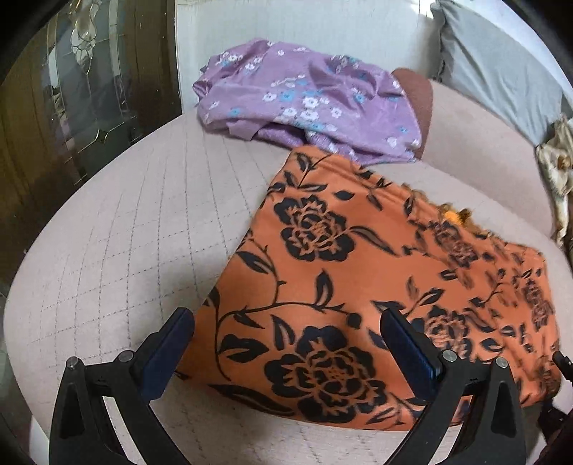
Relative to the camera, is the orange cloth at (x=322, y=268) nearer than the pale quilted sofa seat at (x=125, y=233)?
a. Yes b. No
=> a
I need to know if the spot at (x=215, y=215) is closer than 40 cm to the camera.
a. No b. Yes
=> b
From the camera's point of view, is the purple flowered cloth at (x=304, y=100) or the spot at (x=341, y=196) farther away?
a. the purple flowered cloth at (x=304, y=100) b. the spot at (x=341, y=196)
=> a
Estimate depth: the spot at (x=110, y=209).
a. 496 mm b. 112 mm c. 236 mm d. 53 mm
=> c
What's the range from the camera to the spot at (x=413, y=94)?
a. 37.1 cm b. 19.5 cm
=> a
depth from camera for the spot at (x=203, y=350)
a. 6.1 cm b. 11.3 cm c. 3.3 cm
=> b
